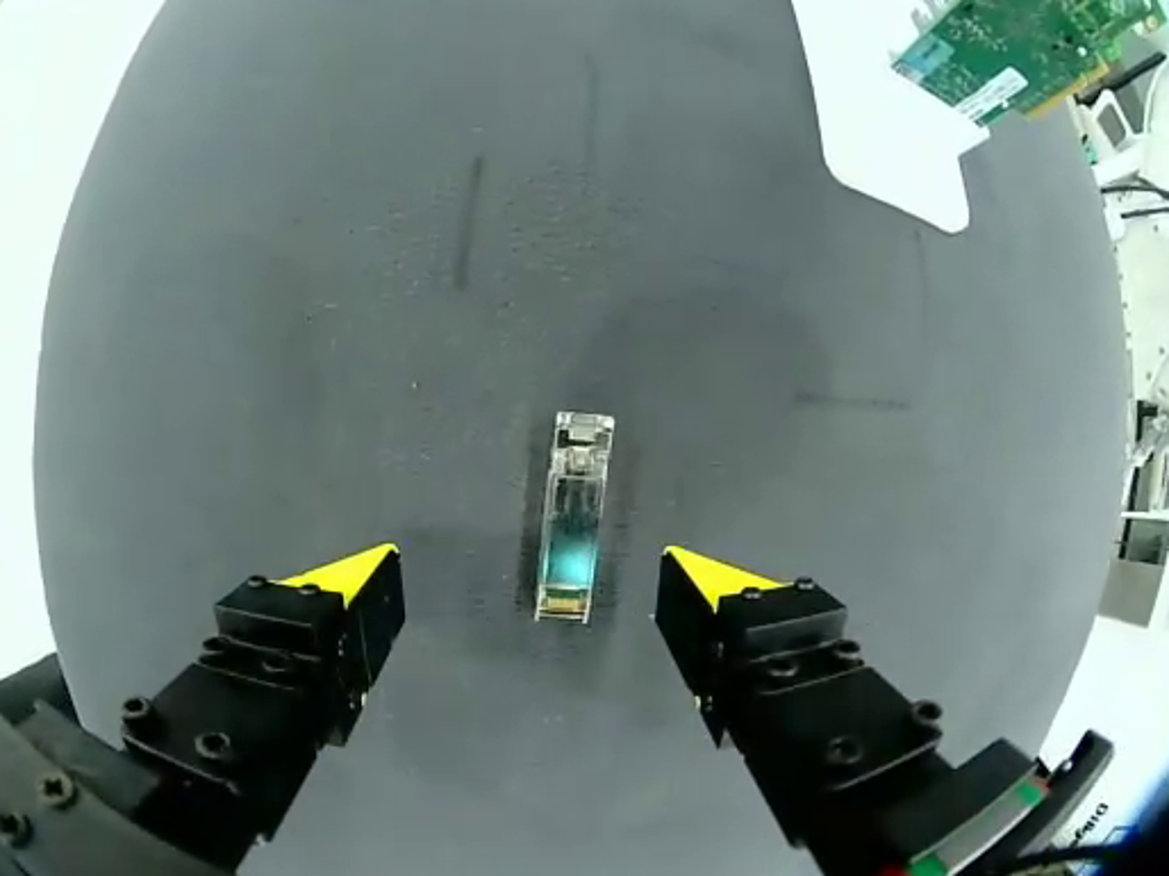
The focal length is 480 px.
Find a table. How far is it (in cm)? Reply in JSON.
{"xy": [383, 164], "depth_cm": 13.0}
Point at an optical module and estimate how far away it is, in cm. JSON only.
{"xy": [576, 519], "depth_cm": 11.7}
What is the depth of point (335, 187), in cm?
12.8
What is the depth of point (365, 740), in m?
0.114
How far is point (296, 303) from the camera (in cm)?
12.5
